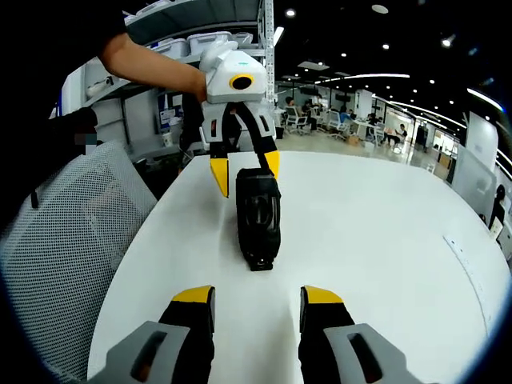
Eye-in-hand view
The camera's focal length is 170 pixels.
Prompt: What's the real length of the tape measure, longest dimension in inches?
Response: 4.5 inches

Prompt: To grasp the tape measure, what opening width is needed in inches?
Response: 1.8 inches

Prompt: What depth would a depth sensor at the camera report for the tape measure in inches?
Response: 6.7 inches

